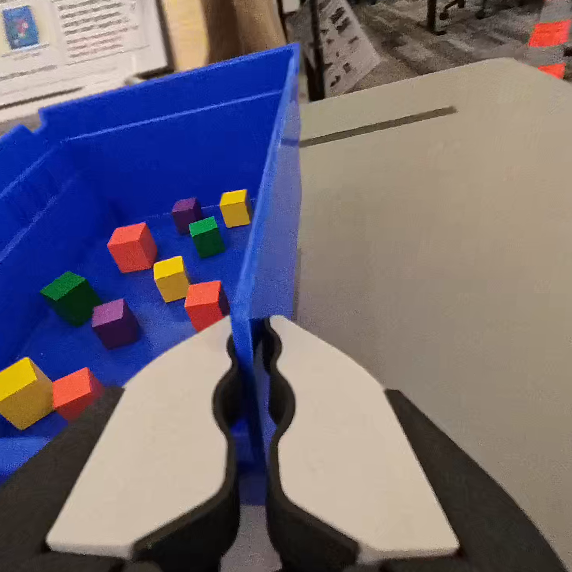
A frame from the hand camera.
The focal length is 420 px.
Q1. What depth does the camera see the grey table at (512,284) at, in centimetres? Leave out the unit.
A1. 30.7

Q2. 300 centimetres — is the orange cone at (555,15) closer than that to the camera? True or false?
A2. True.

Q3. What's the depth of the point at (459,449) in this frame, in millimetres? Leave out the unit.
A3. 78

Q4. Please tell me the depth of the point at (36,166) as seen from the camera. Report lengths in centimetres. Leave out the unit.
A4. 32.0

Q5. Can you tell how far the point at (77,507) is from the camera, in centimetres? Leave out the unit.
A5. 6.1

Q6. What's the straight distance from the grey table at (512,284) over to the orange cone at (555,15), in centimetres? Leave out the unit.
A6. 164.2

